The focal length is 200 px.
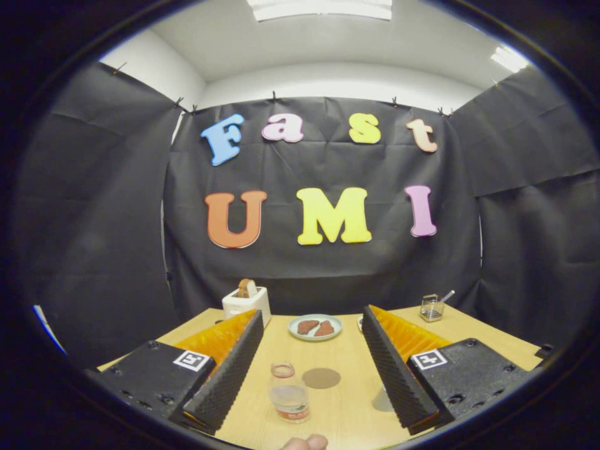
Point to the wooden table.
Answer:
(344, 412)

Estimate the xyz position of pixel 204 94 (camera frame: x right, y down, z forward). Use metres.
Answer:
(-0.771, -1.187, 1.152)

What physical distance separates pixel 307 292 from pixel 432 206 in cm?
81.9

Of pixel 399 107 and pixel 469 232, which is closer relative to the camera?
pixel 469 232

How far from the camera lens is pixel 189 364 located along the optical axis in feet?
0.19

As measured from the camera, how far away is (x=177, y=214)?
964mm

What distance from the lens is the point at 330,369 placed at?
16.31 inches

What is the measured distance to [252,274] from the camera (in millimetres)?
921

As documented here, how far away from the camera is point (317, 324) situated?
70.9 centimetres

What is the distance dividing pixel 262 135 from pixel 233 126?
0.711 ft

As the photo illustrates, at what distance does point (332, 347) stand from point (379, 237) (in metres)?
0.61

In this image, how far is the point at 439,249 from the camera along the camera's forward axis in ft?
2.94

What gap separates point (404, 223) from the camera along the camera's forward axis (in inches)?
36.41

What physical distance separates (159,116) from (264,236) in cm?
105.1

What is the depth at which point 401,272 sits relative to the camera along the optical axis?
2.945 feet

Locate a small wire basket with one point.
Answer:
(432, 309)

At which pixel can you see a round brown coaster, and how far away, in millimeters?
[321, 377], 375 millimeters

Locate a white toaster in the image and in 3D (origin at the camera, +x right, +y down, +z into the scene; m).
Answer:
(246,304), at (-0.181, 0.298, 0.618)

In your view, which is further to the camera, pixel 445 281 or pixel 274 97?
pixel 274 97

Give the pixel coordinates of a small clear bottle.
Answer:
(289, 395)

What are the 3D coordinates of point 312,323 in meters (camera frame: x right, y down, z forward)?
(0.043, 0.439, 0.714)

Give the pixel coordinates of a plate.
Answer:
[314, 335]

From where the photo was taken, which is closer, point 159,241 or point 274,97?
point 159,241
